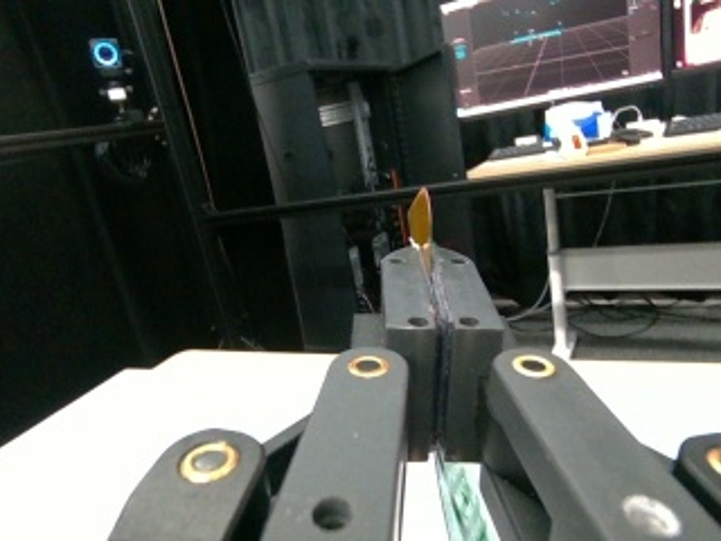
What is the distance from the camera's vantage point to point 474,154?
5.900ft

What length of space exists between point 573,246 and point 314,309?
909 millimetres

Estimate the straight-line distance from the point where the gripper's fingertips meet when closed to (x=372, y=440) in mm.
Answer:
57

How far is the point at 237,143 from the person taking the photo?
1.505 m

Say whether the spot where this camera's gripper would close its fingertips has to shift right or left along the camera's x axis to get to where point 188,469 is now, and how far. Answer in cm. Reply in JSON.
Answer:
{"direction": "left", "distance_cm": 3.3}

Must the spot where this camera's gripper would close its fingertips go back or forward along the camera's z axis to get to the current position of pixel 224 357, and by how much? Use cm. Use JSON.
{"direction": "forward", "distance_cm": 58.7}

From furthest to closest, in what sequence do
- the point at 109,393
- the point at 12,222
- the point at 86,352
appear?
the point at 86,352 → the point at 12,222 → the point at 109,393

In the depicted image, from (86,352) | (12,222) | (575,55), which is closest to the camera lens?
(12,222)

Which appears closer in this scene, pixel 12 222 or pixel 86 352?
pixel 12 222

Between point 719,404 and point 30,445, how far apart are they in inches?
27.83

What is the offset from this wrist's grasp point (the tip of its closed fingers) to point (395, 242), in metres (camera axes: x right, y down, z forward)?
(0.144, -0.131, 2.055)

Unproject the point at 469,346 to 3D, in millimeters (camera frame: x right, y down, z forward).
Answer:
(18, 12, 80)

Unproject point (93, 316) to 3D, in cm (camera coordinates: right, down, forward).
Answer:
(-73.2, 12.7, 137.0)

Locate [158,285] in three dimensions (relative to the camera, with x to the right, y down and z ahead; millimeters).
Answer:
(-628, 46, 1553)

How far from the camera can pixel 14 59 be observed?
1.206 m

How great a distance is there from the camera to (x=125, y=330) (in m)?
1.448

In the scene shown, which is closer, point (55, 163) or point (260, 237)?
point (55, 163)

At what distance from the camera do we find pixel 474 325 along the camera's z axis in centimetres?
8.2

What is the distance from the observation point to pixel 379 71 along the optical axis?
1.947 meters

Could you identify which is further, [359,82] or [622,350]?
[359,82]

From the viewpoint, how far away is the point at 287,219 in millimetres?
1433

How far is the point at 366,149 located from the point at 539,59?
2.589ft

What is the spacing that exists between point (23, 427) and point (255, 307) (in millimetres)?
709

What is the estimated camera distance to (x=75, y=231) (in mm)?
1332

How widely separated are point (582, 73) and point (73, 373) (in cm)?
172.1

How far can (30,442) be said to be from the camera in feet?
1.929

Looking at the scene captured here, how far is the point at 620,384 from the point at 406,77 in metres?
1.679
